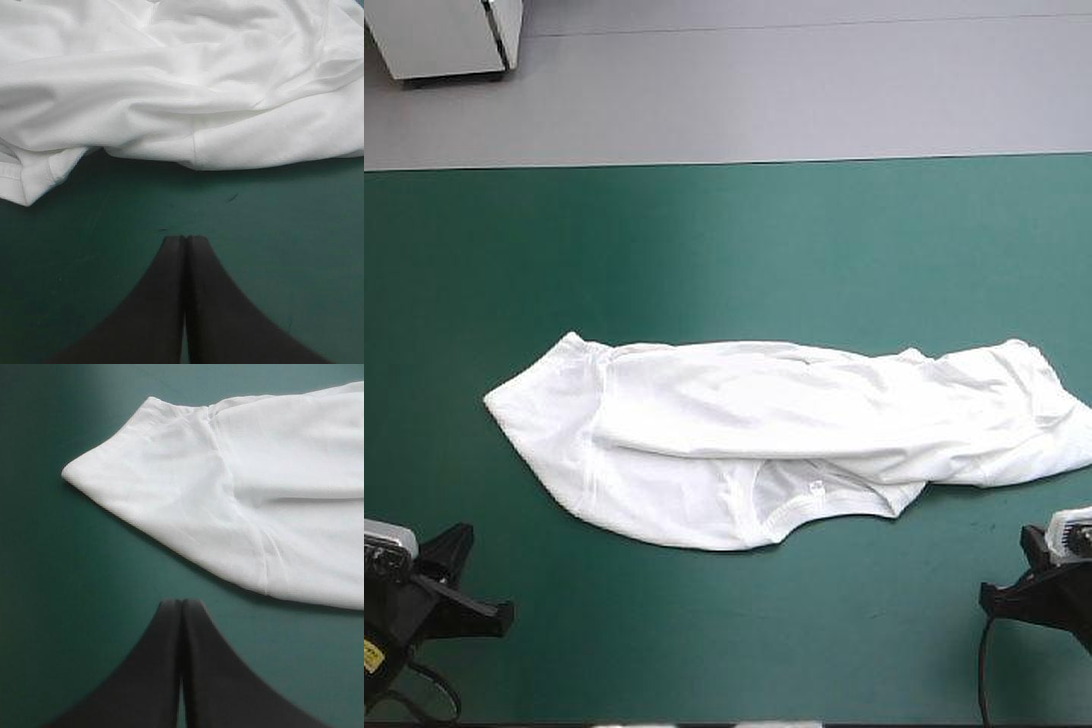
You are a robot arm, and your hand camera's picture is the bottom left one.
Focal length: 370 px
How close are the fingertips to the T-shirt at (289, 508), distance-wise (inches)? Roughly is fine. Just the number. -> 8
